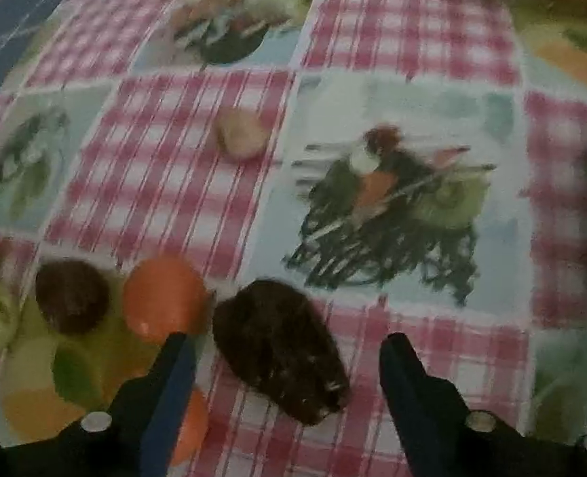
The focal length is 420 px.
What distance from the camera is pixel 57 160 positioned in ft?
0.77

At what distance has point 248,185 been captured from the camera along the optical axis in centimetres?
19.8

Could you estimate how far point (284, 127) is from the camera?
209 mm

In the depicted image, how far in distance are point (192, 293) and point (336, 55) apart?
156 millimetres

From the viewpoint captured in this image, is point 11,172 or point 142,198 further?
point 11,172

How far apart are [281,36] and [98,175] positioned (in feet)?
0.46

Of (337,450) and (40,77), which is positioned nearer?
(337,450)

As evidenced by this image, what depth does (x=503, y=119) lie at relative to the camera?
0.18 metres

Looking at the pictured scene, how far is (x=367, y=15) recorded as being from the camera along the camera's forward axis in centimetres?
23.5

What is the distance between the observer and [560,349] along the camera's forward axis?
0.14 m

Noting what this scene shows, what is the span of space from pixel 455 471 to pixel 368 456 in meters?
0.08

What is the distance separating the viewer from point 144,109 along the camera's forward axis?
0.24 metres

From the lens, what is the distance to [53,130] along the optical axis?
0.821 feet

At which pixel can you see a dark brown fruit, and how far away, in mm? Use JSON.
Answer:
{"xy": [278, 356], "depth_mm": 134}

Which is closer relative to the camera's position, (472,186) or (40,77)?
(472,186)

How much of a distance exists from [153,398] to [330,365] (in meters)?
0.07

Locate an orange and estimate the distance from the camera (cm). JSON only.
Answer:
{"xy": [164, 295], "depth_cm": 15.0}

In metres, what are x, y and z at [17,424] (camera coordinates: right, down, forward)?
(-0.140, 0.095, 0.163)

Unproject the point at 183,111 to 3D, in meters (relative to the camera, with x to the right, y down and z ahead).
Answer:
(-0.064, -0.074, 0.228)
